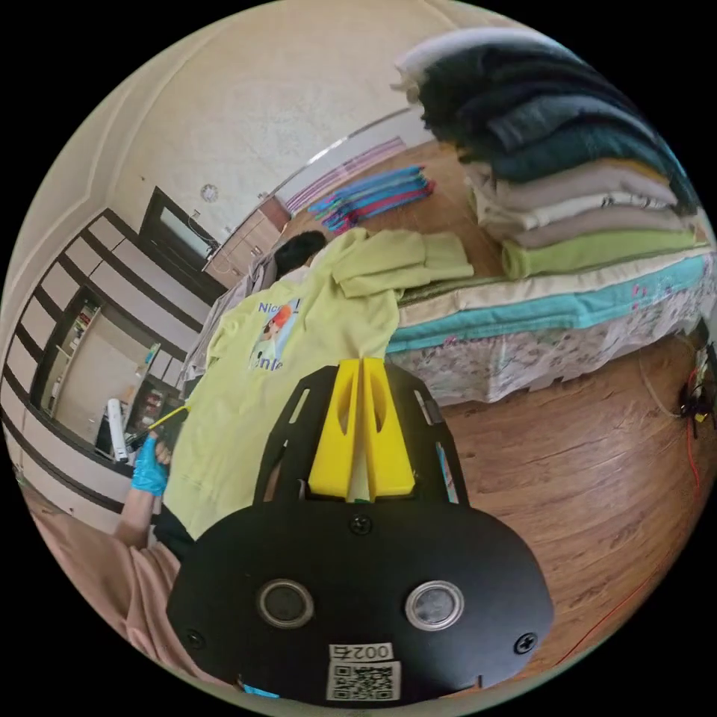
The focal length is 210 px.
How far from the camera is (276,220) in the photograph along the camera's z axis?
2.09 metres

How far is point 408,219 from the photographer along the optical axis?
545 mm

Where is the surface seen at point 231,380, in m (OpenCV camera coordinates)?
(-0.317, 0.046, 0.455)

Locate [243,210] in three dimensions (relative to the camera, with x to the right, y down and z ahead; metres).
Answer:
(-1.672, -2.147, 2.245)

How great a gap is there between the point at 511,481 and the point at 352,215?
122.2 centimetres

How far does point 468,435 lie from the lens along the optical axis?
78.6 centimetres

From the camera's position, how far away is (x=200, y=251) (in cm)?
274.6

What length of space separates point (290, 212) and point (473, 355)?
2969 millimetres

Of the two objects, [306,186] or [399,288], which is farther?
[306,186]

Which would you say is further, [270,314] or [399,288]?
[270,314]

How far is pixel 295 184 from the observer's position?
2.00 m

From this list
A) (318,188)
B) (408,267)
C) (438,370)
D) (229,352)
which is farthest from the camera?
(318,188)

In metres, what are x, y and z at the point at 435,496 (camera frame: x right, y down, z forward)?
(0.023, 0.042, 0.055)

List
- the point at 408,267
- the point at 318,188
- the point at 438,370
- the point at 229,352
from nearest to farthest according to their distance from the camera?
the point at 408,267
the point at 438,370
the point at 229,352
the point at 318,188

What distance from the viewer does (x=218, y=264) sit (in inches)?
95.58

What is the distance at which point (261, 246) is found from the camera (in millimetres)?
2254

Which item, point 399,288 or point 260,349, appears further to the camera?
point 260,349

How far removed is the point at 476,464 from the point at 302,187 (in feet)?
10.41

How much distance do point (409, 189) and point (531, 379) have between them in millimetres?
710

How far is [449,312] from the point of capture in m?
0.31

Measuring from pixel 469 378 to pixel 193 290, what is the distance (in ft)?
15.53

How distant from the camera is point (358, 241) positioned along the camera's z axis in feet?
1.31

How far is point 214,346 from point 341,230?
626 millimetres
